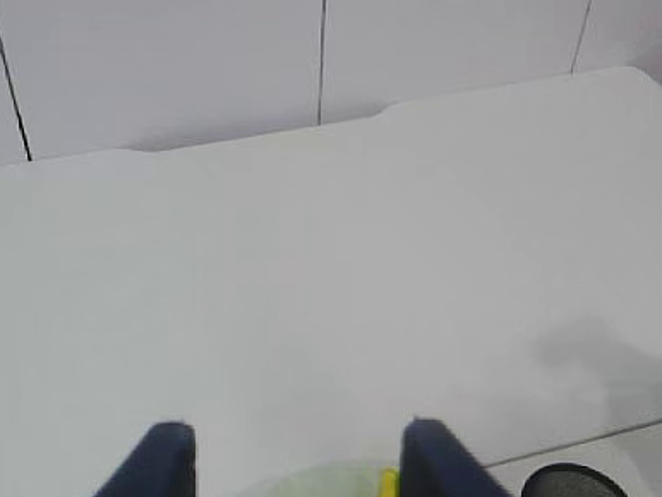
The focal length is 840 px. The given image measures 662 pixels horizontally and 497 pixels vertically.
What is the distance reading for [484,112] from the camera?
123.7 centimetres

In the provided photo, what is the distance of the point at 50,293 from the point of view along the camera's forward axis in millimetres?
927

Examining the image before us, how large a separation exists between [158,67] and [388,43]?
0.319 m

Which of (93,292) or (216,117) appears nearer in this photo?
(93,292)

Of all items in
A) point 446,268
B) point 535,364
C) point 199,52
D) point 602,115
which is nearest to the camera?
point 535,364

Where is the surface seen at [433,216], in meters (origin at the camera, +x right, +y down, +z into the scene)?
(0.126, -0.039, 1.053)

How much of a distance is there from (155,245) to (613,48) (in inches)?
30.38

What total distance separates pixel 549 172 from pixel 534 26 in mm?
241

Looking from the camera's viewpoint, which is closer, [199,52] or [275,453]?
[275,453]

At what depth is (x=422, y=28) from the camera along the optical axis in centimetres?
117.5

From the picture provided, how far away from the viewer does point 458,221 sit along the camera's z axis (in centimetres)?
104.7

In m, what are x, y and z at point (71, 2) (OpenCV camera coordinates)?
(-0.305, -0.289, 0.982)

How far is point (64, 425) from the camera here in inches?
31.29

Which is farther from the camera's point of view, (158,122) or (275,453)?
(158,122)

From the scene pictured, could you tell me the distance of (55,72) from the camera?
3.392 feet

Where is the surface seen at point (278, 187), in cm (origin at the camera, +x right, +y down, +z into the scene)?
(-6.8, -7.9, 108.6)

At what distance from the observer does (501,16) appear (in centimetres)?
120.6

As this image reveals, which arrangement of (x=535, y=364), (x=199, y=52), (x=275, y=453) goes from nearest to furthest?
(x=275, y=453)
(x=535, y=364)
(x=199, y=52)

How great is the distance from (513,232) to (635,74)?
45.0 centimetres

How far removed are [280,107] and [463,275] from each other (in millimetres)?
379

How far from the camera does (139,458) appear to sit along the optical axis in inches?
4.07

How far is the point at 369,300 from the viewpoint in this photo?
939mm

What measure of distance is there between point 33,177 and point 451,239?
543 millimetres
